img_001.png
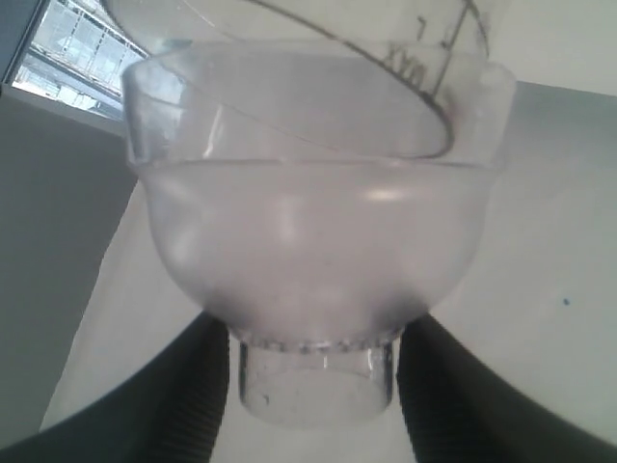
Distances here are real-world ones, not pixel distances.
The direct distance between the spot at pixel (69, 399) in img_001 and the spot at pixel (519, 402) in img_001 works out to 25.2 in.
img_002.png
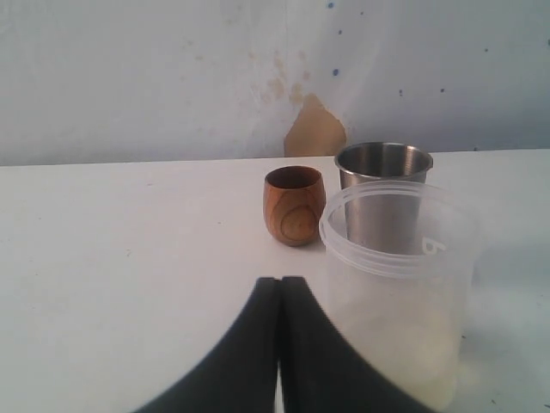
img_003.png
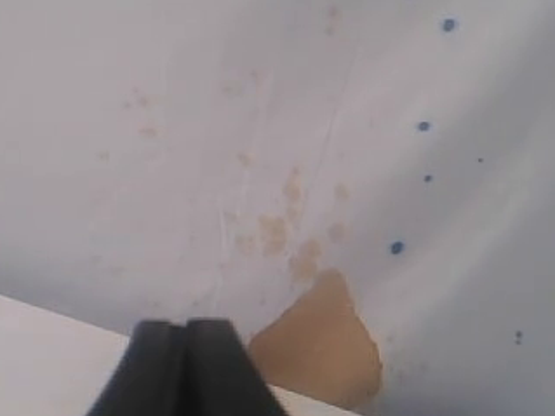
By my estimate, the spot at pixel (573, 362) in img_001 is 14.3 in from the camera.
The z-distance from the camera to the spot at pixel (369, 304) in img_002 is 9.3 in.
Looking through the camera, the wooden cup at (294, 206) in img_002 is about 17.6 in away.
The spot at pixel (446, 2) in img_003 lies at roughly 26.7 in from the camera.
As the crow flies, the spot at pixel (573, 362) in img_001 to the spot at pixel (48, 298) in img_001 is 26.8 in.
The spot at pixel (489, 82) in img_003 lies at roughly 27.2 in from the camera.
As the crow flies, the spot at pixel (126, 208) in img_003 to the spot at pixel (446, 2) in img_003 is 12.2 in.
